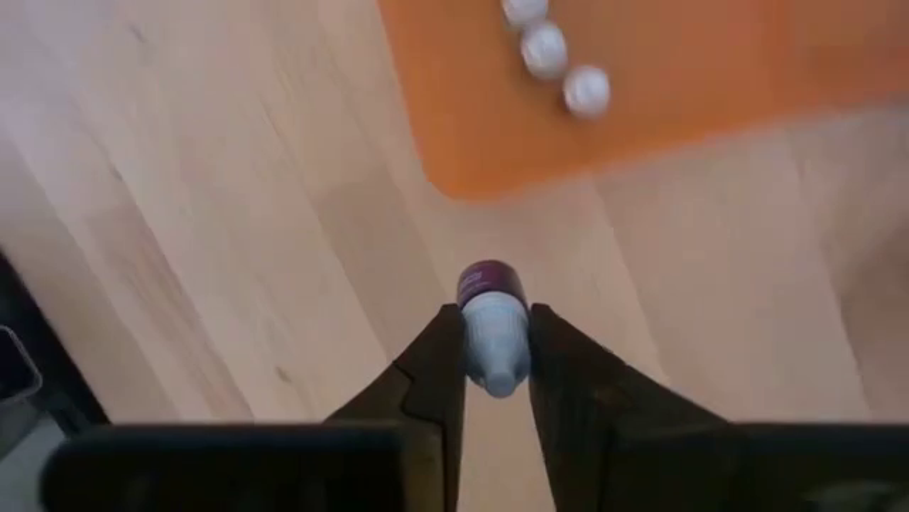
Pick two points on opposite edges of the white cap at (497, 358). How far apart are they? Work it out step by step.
Actual span ≈ 2.3 cm
Opposite edges: (494, 291), (499, 397)
Span in pixels = √((499 − 494)² + (397 − 291)²) = 106 px
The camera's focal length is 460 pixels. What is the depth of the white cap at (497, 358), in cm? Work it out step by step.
Distance = focal length × actual span ÷ span in pixels = 460 × 2.3 ÷ 106 = 10.0 cm
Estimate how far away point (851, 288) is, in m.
0.238
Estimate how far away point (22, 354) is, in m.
0.271
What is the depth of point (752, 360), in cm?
25.1
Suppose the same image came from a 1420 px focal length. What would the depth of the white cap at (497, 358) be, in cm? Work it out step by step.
Distance = focal length × actual span ÷ span in pixels = 1420 × 2.3 ÷ 106 = 30.8 cm
